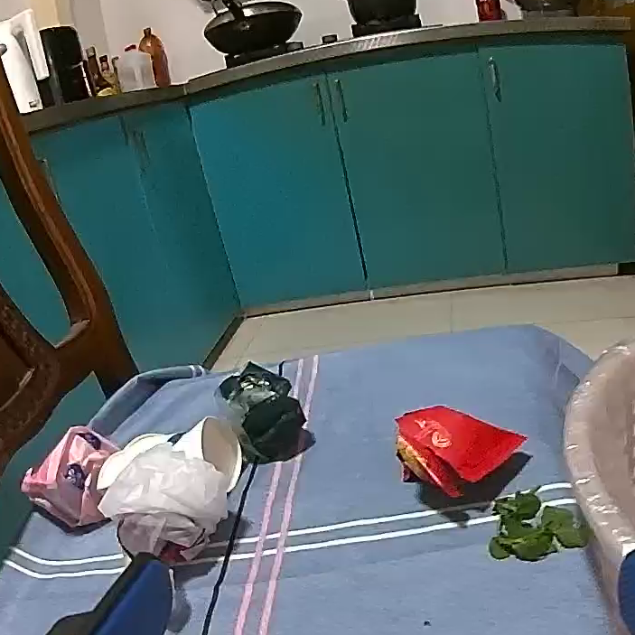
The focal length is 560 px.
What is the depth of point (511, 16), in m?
1.558
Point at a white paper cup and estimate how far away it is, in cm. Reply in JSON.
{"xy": [213, 446], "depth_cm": 34.7}
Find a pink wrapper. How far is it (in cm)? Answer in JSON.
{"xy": [62, 477], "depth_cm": 33.7}
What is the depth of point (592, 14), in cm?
148.3
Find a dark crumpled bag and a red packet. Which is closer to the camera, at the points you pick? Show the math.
Dark crumpled bag: at (266, 406), depth ~ 37.5 cm
Red packet: at (456, 446), depth ~ 31.1 cm
Comparison: 31.1 < 37.5
Answer: red packet
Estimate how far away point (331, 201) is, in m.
1.507
